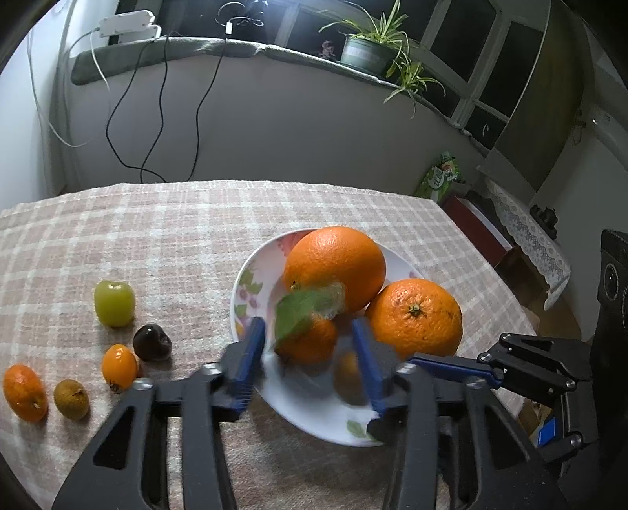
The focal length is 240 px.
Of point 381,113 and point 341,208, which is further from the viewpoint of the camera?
point 381,113

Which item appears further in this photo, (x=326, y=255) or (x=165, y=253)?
(x=165, y=253)

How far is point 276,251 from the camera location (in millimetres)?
185

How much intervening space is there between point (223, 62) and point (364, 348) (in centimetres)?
53.7

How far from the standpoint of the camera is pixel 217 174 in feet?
1.808

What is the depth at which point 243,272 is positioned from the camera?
0.156 m

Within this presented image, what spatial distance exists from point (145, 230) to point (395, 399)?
9.32 inches

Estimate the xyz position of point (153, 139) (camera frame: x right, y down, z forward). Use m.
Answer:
(-0.335, -0.261, 0.389)

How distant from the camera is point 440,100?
1395 millimetres

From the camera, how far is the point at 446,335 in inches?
4.95

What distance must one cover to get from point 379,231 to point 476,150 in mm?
966

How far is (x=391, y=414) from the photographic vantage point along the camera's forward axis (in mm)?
62

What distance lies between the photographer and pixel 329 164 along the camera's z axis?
65.3 cm

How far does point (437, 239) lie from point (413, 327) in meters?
0.276

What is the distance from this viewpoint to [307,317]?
10.2 cm

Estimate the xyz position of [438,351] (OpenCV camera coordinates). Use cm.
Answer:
(7.8, 5.5, 12.4)

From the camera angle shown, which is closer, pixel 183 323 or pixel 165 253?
pixel 183 323

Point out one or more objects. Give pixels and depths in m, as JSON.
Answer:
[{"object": "small leafy mandarin", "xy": [309, 339], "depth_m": 0.109}, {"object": "green fruit", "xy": [114, 302], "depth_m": 0.118}, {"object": "dark fruit", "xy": [151, 341], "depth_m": 0.116}, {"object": "white floral plate", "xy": [251, 309], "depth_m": 0.147}, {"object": "small orange fruit", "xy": [117, 367], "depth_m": 0.097}, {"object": "checked tablecloth", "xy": [156, 235], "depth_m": 0.194}]
